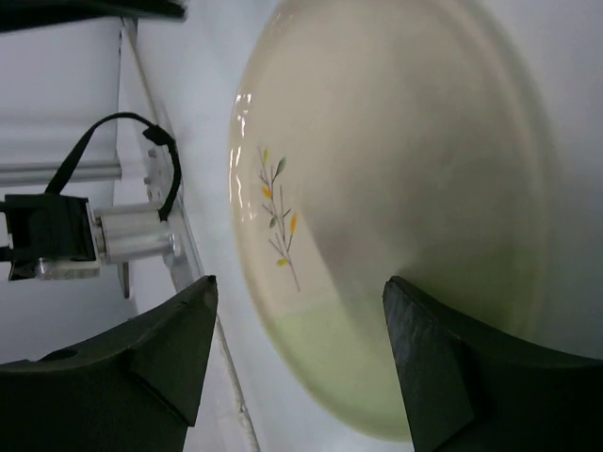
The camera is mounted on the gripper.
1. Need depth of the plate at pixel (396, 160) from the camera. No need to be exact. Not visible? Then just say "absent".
Approximately 14 centimetres
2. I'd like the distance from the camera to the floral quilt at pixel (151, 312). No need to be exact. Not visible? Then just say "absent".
absent
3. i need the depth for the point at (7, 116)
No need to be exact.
Approximately 64 centimetres
